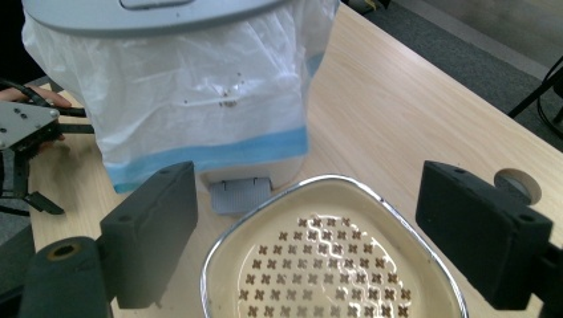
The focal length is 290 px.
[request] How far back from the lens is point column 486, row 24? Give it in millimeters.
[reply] 1508 millimeters
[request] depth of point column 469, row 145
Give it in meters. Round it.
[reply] 0.38 meters
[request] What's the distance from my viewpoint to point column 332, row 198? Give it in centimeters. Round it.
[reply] 23 centimeters
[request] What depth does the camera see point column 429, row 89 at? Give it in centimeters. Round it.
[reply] 43 centimeters
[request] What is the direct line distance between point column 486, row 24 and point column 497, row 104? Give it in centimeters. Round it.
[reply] 59 centimeters
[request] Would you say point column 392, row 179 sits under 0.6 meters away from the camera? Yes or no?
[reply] Yes
